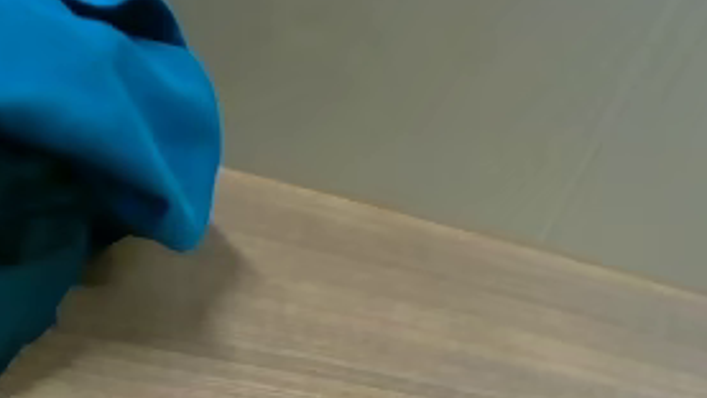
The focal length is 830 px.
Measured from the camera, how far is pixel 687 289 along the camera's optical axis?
69.4 cm

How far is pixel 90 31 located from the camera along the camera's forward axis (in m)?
0.383

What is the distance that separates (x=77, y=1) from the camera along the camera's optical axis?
0.421 m

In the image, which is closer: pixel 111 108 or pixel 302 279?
pixel 111 108

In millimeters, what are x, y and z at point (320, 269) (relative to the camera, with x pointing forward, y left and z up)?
(524, 22, -45)

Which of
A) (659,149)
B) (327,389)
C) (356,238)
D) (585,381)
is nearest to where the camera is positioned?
(327,389)

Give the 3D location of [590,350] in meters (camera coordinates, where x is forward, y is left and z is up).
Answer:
(0.546, -0.156, -0.101)

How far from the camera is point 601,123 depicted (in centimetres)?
62.2

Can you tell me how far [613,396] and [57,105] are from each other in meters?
0.359

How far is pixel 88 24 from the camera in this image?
0.386 meters

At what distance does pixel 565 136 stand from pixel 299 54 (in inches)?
8.07

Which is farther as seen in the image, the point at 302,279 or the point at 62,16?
the point at 302,279

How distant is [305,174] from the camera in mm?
624

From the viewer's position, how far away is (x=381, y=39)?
0.583 meters

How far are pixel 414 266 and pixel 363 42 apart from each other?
6.24 inches

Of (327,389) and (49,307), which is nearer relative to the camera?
(49,307)

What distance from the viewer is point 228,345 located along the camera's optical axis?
42.0 centimetres

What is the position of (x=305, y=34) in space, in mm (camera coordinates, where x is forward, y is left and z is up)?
(578, 34, 111)

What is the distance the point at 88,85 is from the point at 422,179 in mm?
324

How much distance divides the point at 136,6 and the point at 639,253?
441 millimetres

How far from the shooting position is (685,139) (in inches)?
24.92

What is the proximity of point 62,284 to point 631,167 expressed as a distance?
1.444ft

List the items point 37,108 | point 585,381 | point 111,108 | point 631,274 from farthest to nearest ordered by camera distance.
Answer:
1. point 631,274
2. point 585,381
3. point 111,108
4. point 37,108
